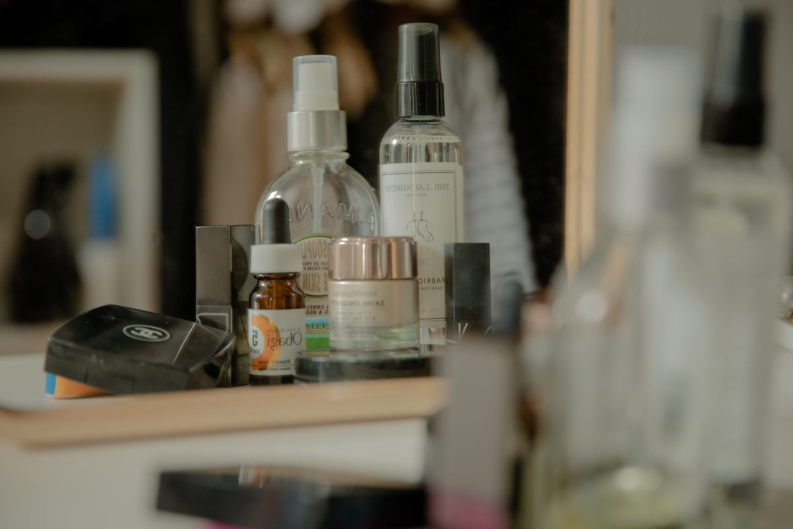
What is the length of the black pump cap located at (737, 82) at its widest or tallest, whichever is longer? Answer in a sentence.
The overall length of the black pump cap located at (737, 82) works out to 50 mm.
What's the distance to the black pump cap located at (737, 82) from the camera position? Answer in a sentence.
The distance from the camera to the black pump cap located at (737, 82) comes out to 417 mm.
